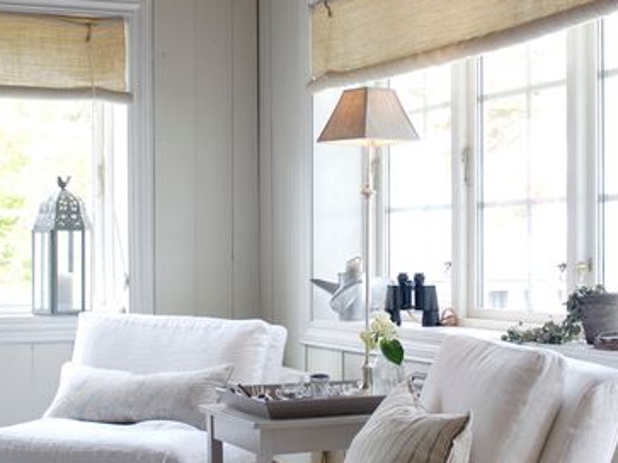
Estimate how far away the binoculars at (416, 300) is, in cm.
449.6
